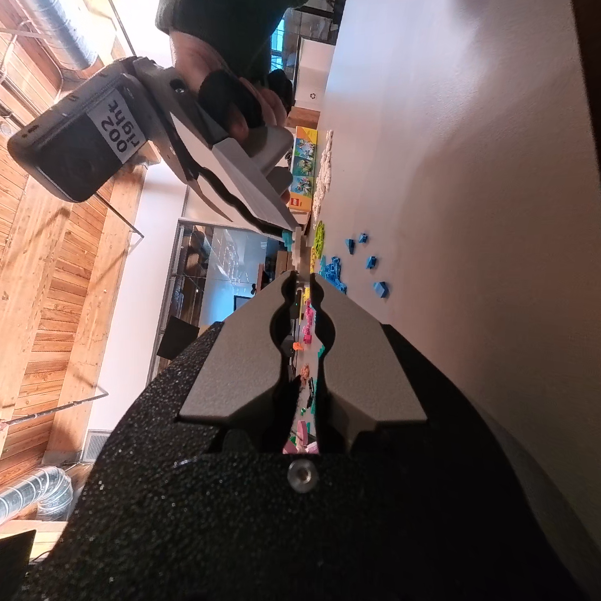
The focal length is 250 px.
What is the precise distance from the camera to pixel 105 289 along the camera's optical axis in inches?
147.80

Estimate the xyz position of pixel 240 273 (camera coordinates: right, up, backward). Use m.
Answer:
(-1.013, 0.465, -4.283)

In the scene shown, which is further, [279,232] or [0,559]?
[0,559]

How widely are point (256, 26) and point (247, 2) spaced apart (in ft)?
0.038

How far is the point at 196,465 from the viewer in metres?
0.051

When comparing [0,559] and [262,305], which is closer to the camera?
[262,305]

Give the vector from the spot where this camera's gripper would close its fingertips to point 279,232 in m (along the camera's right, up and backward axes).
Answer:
(-0.014, 0.029, -0.013)

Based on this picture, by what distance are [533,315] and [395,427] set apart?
0.055 meters

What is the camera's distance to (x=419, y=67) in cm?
16.3

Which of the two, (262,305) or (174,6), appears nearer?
(262,305)

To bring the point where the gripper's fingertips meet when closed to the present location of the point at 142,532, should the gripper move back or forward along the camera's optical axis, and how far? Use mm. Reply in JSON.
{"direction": "back", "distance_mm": 110}

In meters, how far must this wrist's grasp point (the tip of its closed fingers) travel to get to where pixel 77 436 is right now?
4.783

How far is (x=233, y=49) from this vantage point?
17.9cm

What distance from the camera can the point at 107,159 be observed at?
188 millimetres

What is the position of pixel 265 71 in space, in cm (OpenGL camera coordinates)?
(-2.8, 18.5, -20.4)

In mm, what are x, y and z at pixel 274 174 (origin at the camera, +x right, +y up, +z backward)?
(-21, 99, -199)

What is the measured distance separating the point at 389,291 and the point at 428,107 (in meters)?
0.110

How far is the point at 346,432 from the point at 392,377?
2.1 cm

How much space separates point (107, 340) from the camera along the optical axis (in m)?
3.711

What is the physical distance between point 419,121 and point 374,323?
5.55 inches

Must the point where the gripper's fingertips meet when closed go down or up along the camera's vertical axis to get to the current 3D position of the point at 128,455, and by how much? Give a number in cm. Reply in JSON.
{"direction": "down", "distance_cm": 5.0}

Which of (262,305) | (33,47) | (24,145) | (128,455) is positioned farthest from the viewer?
(33,47)

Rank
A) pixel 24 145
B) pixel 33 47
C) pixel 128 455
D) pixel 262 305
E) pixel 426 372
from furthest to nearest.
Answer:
pixel 33 47
pixel 24 145
pixel 262 305
pixel 426 372
pixel 128 455

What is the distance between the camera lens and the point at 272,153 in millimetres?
160

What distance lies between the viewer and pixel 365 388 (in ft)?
0.235

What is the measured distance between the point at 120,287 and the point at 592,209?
15.599 feet

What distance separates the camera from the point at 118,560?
0.130 feet
